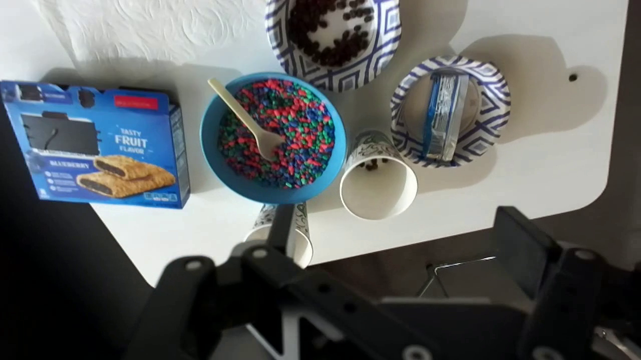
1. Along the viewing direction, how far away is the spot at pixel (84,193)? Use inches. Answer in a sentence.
The range from the camera to the spot at pixel (84,193) is 20.0 inches.
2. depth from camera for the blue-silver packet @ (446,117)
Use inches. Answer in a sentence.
From where the picture was taken, the blue-silver packet @ (446,117) is about 18.1 inches away.
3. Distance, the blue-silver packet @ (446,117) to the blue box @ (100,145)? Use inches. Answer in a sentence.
Between the blue-silver packet @ (446,117) and the blue box @ (100,145), the distance is 17.3 inches.
